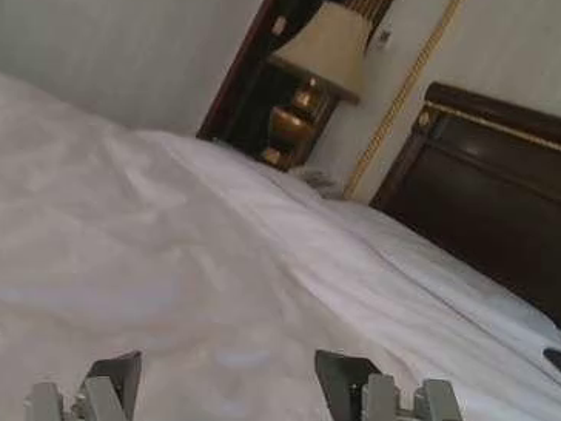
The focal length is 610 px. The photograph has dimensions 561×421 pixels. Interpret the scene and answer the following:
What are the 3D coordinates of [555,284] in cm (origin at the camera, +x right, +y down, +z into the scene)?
(78.2, 21.5, 185.2)

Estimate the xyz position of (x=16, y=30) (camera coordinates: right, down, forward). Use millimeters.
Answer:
(-1416, -974, 3135)

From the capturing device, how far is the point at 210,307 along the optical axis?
0.674m

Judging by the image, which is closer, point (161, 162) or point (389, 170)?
point (161, 162)

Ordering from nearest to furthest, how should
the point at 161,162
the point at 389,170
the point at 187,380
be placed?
the point at 187,380 < the point at 161,162 < the point at 389,170

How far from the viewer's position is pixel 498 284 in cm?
198.4

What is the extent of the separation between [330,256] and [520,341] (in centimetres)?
31.6

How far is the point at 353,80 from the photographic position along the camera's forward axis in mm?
2579

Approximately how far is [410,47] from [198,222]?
1.896 m

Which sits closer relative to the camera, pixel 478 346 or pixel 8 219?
pixel 8 219

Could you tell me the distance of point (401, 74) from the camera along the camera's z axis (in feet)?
8.467

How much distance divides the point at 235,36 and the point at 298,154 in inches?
53.21

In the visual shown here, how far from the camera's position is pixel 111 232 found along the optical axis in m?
0.696

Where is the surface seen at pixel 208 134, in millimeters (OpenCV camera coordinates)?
(-454, -474, 3814)

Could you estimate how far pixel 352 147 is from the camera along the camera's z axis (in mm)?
2668

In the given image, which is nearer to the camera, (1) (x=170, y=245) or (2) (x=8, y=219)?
(2) (x=8, y=219)

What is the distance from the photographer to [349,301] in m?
0.935

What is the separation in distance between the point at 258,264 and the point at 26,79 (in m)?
2.820

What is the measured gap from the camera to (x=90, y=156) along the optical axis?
103.6cm

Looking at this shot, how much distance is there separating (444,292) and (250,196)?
465mm

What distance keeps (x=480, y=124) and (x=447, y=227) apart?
14.51 inches

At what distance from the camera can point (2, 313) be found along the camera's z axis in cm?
41.7

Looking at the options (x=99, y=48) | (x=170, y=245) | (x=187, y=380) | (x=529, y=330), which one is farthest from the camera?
(x=99, y=48)
